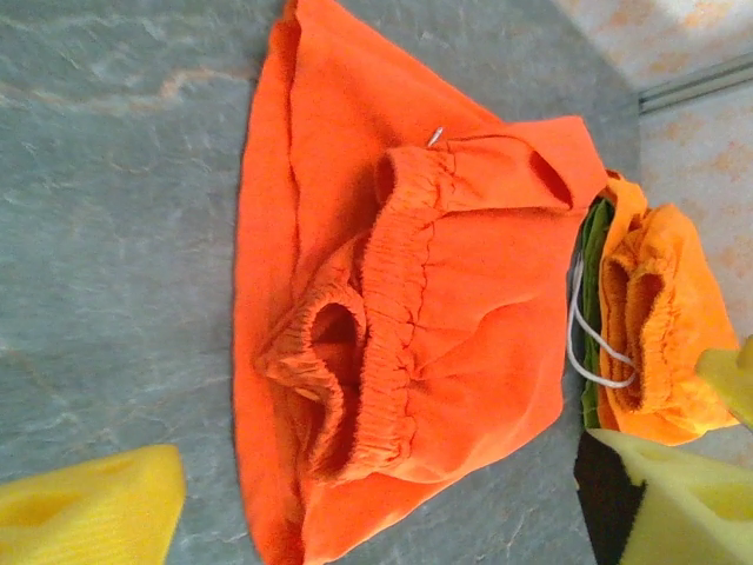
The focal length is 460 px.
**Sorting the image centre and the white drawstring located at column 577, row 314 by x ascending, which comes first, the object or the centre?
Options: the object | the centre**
the centre

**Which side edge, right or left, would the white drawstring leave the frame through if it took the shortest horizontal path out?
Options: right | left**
right

